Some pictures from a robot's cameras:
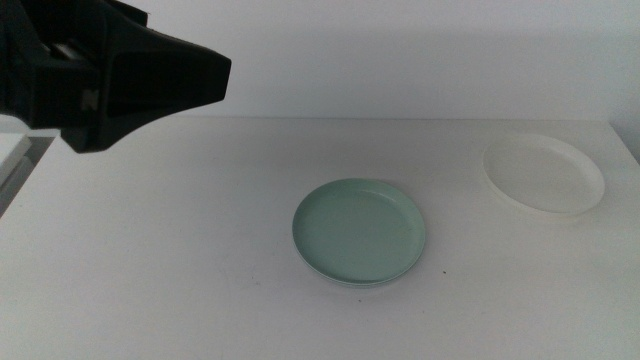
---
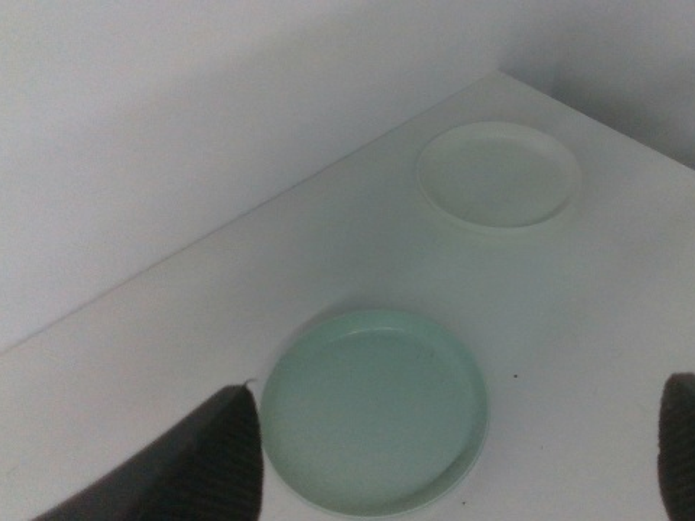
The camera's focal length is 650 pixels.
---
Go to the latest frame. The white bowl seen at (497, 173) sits 77.3 cm from the camera.
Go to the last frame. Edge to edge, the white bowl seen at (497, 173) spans 18.8 cm.
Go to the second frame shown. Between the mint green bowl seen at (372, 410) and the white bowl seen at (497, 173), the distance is 33.4 cm.
